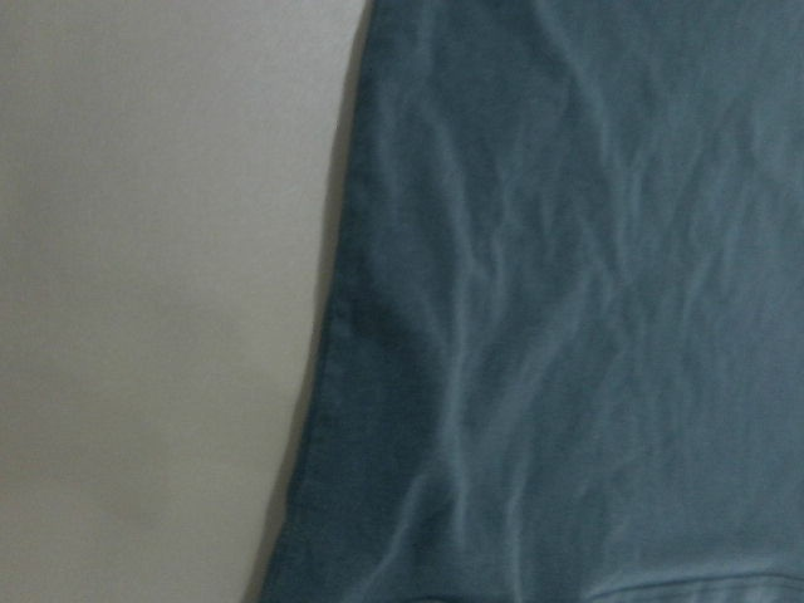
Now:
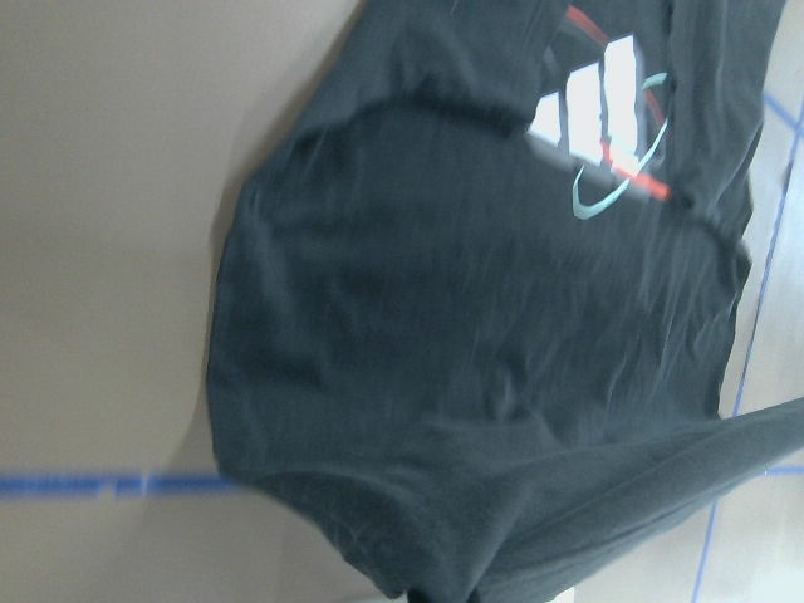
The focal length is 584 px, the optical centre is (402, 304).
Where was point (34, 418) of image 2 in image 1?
out of view
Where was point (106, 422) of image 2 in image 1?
out of view
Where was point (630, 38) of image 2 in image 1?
out of view
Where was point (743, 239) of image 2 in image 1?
out of view
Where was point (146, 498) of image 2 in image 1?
out of view
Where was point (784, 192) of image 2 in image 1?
out of view
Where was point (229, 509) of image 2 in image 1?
out of view
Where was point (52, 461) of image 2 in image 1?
out of view
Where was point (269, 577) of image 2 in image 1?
out of view
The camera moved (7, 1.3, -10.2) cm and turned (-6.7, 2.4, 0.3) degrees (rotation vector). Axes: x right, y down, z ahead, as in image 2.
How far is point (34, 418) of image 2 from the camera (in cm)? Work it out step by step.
Same point in image 1: out of view, so can't triangulate
Depth ≈ 25.5 cm
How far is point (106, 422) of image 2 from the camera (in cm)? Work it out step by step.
Same point in image 1: out of view, so can't triangulate
Depth ≈ 27.3 cm
